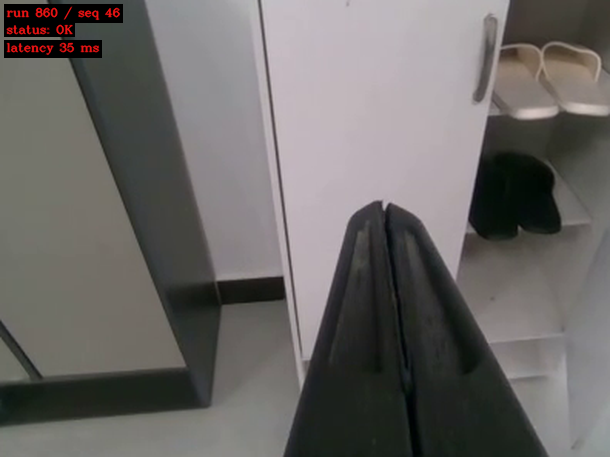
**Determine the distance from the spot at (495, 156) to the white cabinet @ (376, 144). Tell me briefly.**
Roughly 384 millimetres.

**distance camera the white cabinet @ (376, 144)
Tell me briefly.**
The depth is 622 millimetres.

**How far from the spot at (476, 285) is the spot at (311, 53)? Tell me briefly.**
632 millimetres or so.

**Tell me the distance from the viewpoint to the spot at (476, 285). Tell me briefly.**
It's 990 millimetres away.

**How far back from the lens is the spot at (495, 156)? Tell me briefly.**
Depth: 905 millimetres.

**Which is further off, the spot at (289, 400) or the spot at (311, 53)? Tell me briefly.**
The more distant is the spot at (289, 400).

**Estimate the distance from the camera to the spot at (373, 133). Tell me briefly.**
It's roughly 613 millimetres from the lens.

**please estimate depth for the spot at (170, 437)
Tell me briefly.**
Its depth is about 954 millimetres.

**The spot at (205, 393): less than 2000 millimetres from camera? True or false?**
true

